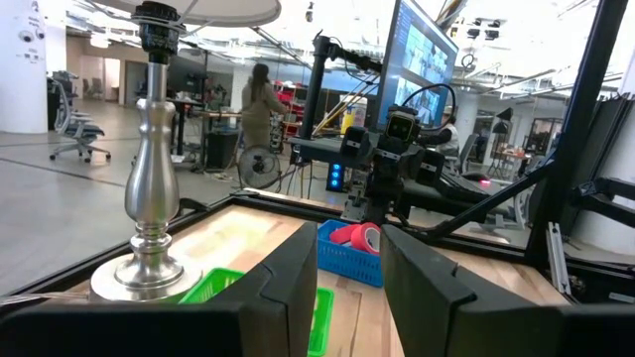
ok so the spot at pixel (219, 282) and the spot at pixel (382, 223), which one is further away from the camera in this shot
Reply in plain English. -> My answer is the spot at pixel (382, 223).
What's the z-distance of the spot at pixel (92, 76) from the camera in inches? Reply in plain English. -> Approximately 163.4 inches.
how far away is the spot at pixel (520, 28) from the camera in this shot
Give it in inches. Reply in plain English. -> 145.0 inches.
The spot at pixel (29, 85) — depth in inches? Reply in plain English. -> Somewhere near 135.0 inches.
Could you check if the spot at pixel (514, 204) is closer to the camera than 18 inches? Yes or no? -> No
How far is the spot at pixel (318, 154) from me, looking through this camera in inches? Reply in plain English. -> Depth: 40.9 inches.
